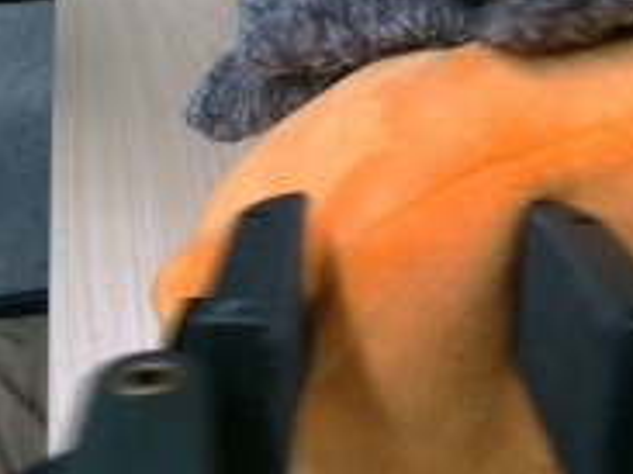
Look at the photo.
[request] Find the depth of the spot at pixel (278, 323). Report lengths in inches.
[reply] About 2.9 inches.
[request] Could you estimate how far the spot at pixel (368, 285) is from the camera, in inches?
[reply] About 3.9 inches.
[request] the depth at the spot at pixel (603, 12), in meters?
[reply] About 0.109 meters.
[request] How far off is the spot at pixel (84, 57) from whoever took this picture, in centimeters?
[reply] About 32.1 centimeters.
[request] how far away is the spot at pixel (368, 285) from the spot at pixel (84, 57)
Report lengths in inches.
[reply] About 10.2 inches.
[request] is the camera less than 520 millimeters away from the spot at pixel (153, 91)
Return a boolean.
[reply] True
